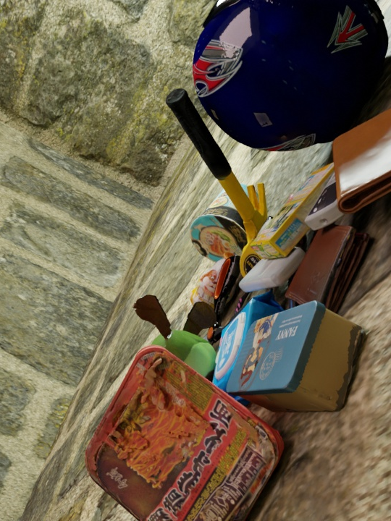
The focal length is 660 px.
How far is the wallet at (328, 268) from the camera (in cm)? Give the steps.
Edges: (341, 225), (302, 304)
True size ≈ 9.7 cm
Size in pixels = √((341 − 302)² + (304 − 225)²) = 88 px
Distance from the camera = focal length × true size / size in pixels = 660 × 9.7 / 88 = 72.7 cm
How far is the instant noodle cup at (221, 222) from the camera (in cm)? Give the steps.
Edges: (238, 212), (200, 254)
True size ≈ 9.9 cm
Size in pixels = √((238 − 200)² + (254 − 212)²) = 57 px
Distance from the camera = focal length × true size / size in pixels = 660 × 9.9 / 57 = 114.6 cm
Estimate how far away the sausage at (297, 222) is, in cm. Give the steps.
Edges: (290, 197), (290, 249)
True size ≈ 7.4 cm
Size in pixels = 249 − 197 = 52 px
Distance from the camera = focal length × true size / size in pixels = 660 × 7.4 / 52 = 93.9 cm
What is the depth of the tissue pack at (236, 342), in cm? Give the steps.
Edges: (272, 295), (212, 381)
True size ≈ 12.7 cm
Size in pixels = √((272 − 212)² + (381 − 295)²) = 105 px
Distance from the camera = focal length × true size / size in pixels = 660 × 12.7 / 105 = 79.8 cm
